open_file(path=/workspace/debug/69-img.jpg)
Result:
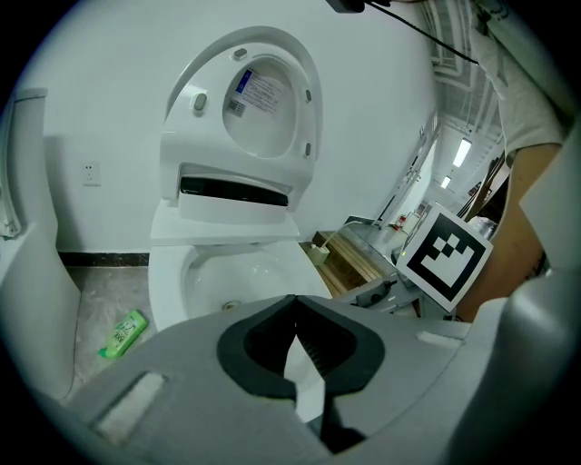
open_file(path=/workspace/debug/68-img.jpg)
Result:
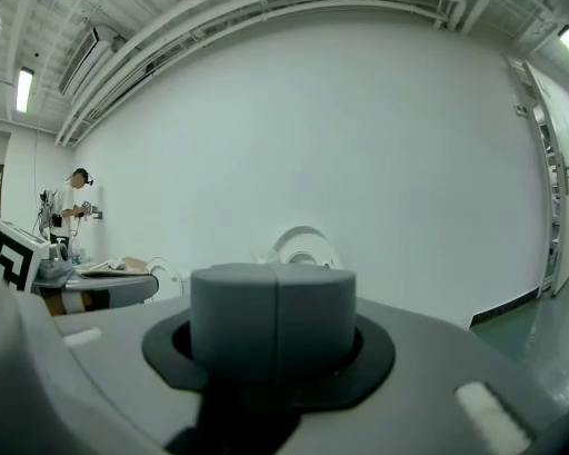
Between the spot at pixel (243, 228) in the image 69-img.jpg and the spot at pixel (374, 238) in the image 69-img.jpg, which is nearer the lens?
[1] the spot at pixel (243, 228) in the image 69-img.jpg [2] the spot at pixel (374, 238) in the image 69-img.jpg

[1] the spot at pixel (243, 228) in the image 69-img.jpg

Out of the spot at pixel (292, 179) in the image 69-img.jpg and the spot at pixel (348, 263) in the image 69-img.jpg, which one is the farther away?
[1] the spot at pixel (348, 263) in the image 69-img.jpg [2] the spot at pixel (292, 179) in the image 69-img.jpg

[1] the spot at pixel (348, 263) in the image 69-img.jpg

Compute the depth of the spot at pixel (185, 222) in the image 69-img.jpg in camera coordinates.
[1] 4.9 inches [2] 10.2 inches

[2] 10.2 inches

